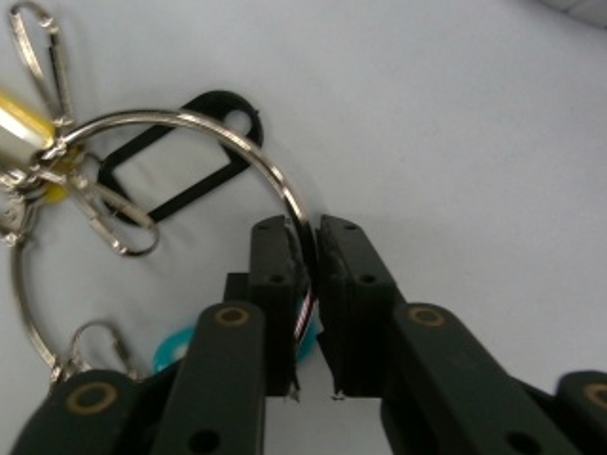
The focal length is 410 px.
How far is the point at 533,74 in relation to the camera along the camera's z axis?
103 millimetres

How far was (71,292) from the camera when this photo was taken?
0.116 meters

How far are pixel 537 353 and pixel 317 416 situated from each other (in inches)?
2.49

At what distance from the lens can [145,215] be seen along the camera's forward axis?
10.8 centimetres

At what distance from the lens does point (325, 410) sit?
122 millimetres

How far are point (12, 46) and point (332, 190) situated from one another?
9.3cm

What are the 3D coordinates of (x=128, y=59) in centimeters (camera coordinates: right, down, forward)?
(-4.5, -4.4, 10.3)

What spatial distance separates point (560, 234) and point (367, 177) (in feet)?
0.168

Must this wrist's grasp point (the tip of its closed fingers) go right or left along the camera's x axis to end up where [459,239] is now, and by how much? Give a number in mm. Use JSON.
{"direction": "right", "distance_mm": 41}

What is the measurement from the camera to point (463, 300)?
0.375ft

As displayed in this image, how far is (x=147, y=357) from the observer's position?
0.391ft

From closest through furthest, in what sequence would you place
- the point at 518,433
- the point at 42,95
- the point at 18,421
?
1. the point at 518,433
2. the point at 42,95
3. the point at 18,421

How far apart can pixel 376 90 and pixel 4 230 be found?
4.25 inches

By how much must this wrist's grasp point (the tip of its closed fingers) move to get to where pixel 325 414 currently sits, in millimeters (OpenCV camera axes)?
(7, 49, 9)

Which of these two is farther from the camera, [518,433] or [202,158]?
[202,158]

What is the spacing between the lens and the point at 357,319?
0.074 meters

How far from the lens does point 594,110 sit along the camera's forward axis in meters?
0.104

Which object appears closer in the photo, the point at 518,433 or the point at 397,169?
the point at 518,433

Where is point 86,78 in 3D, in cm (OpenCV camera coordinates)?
(-5.7, -3.9, 10.4)

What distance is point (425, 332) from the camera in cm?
6.6

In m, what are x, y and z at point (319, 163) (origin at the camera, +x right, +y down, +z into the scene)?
(0.004, -0.016, 0.108)

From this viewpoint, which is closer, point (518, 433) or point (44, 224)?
point (518, 433)

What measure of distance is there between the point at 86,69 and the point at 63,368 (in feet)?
0.282

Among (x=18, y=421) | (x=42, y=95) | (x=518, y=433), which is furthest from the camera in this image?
(x=18, y=421)

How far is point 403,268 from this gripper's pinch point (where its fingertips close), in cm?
2.8

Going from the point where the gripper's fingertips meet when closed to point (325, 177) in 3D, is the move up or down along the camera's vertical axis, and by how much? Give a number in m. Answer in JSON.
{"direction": "up", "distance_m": 0.020}
